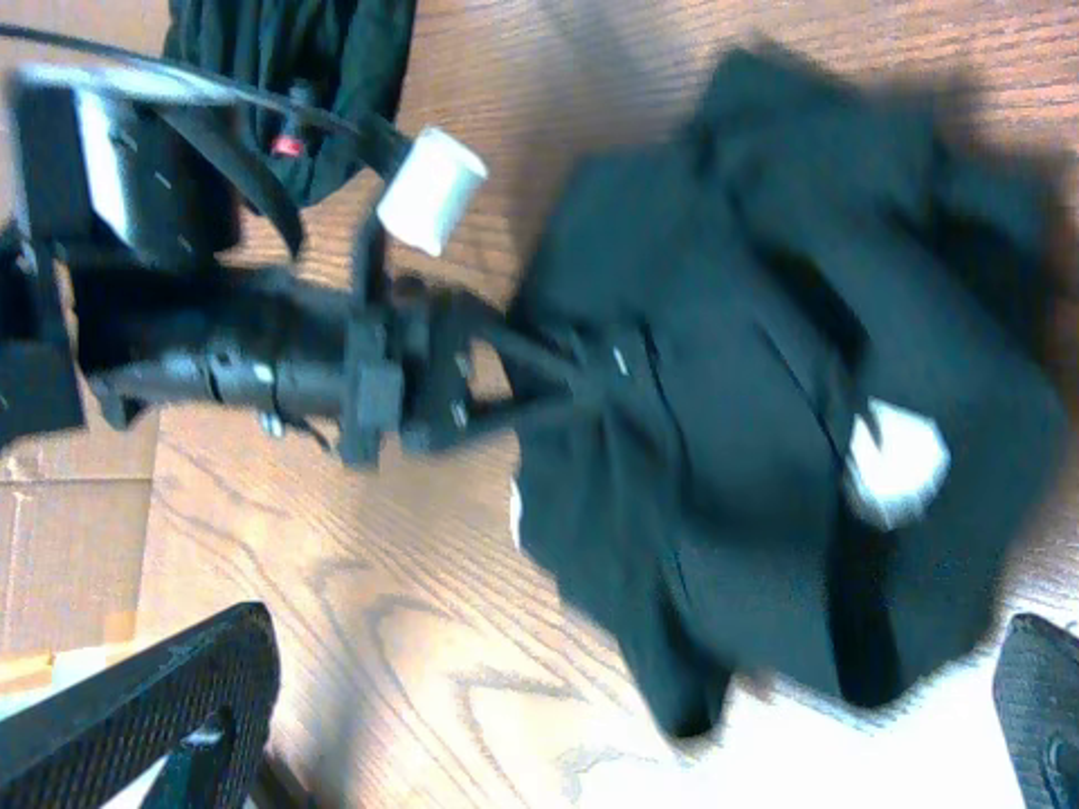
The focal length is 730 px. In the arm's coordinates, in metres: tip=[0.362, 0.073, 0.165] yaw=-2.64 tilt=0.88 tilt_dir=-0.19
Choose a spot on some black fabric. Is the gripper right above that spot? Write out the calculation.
Black fabric: pixel (783, 273)
Where the gripper would land: (1031, 554)
Error right in the picture: about -0.055 m
Error up in the picture: about 0.087 m
Picture right, in the arm's axes = (cos(yaw), sin(yaw)) = (cos(-2.64), sin(-2.64)) = (-0.877, -0.481)
Picture up, in the arm's axes = (-sin(yaw), cos(yaw)) = (0.481, -0.877)
Move = error right * picture right + error up * picture up = -0.055 * (-0.877, -0.481) + 0.087 * (0.481, -0.877) = (0.090, -0.050) m
Target = tip + move = (0.362, 0.073) + (0.090, -0.050) = (0.452, 0.023) m
Length of the move = sqrt(0.090^2 + (-0.050)^2) = 0.103 m
Lined up (within 0.02 m)? 0.103 >= 0.02, so no
